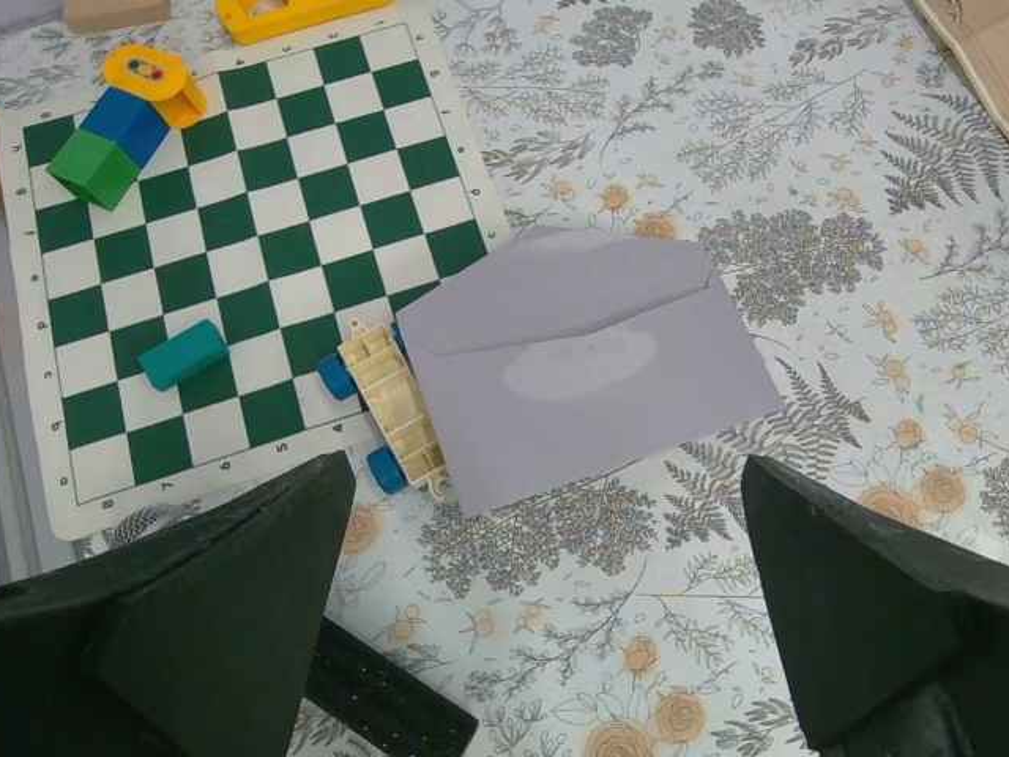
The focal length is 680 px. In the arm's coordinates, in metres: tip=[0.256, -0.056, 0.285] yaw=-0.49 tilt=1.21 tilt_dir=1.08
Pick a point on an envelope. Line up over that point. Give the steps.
Envelope: at (587, 361)
Where the gripper would land: (549, 566)
Error right in the picture ≈ 0.023 m
Error up in the picture ≈ 0.116 m
Picture right, in the arm's axes = (cos(yaw), sin(yaw)) = (cos(-0.49), sin(-0.49)) = (0.882, -0.471)
Picture up, in the arm's axes = (-sin(yaw), cos(yaw)) = (0.471, 0.882)
Move = error right · picture right + error up · picture up = 0.023 · (0.882, -0.471) + 0.116 · (0.471, 0.882) = (0.075, 0.091) m
Goal = tip + move = (0.256, -0.056) + (0.075, 0.091) = (0.331, 0.035) m
Length of the move = √(0.075² + 0.091²) = 0.118 m
Already lined up (within 0.02 m)? 0.118 ≥ 0.02, so no
